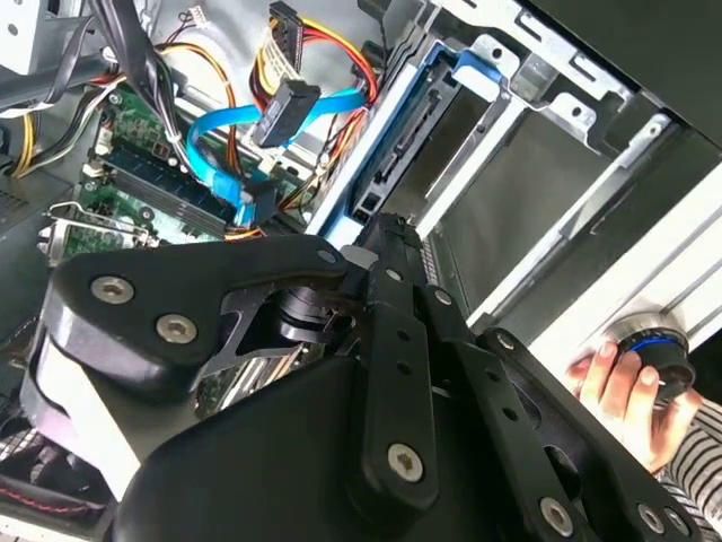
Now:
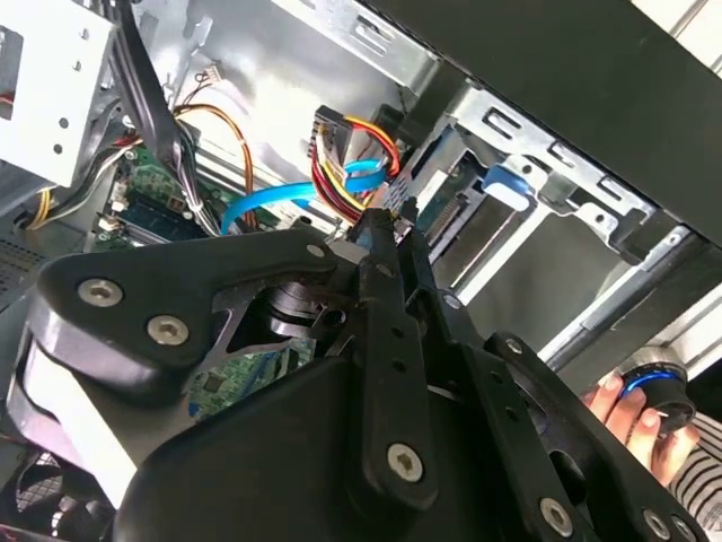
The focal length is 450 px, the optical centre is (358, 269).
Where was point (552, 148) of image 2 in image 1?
[519, 19]
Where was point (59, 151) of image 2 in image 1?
[15, 33]
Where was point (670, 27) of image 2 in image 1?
out of view
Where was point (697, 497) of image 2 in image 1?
[698, 479]
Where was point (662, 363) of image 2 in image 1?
[662, 328]
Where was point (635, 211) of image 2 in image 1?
[612, 96]
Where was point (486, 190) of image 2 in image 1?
[456, 76]
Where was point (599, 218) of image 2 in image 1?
[576, 111]
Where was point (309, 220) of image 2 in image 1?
[296, 171]
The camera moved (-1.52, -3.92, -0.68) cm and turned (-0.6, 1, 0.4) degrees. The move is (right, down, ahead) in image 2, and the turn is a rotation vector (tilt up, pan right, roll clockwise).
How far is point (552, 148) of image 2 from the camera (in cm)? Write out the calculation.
Match in image 1: (519, 19)
Lens distortion: small
Without the rotation = (519, 19) rotated by (0.6, -1, -0.4) degrees = (509, 13)
Shift in y = 13 - 148 = -135 px
Pixels from centre = 13 - 269 = -256 px
Depth = (focal length * move down - pixels from centre * move ahead) / shift = (450 * (-3.92) - (-256) * (-0.68)) / (-135) = (-1764 - 174.08) / (-135) = -1938.08 / (-135) = 14.4 cm
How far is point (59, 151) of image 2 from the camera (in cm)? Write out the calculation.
Match in image 1: (15, 33)
Lens distortion: small
Without the rotation = (15, 33) rotated by (0.6, -1, -0.4) degrees = (-1, 26)
Shift in y = 26 - 151 = -125 px
Pixels from centre = 26 - 269 = -243 px
Depth = (focal length * move down - pixels from centre * move ahead) / shift = (450 * (-3.92) - (-243) * (-0.68)) / (-125) = (-1764 - 165.24) / (-125) = -1929.24 / (-125) = 15.4 cm
